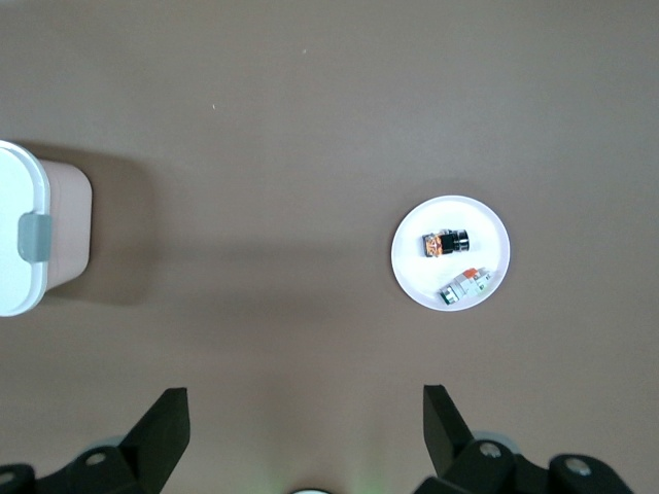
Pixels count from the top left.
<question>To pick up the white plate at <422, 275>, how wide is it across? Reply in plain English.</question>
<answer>Around 18 centimetres, I'd say.</answer>
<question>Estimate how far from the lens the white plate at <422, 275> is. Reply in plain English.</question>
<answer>Looks like 65 centimetres.</answer>
